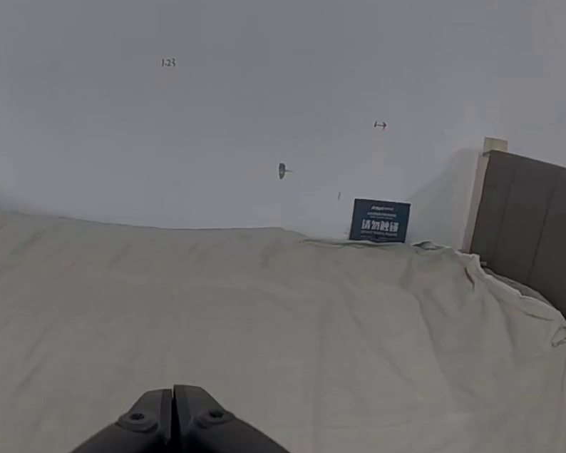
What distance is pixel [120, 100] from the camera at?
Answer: The distance between the lens and pixel [120, 100] is 1060 mm.
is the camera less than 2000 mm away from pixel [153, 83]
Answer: Yes
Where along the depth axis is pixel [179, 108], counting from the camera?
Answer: The camera is separated from pixel [179, 108] by 1082 mm.
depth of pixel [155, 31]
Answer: The range from the camera to pixel [155, 31] is 1013 mm.
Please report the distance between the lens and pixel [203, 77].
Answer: From the viewpoint of this photo, pixel [203, 77] is 1064 mm away.
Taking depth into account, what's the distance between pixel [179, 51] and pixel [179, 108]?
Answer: A straight line from pixel [179, 51] to pixel [179, 108] would be 166 mm long.
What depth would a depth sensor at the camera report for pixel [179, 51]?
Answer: Pixel [179, 51] lies at roughly 1036 mm from the camera.
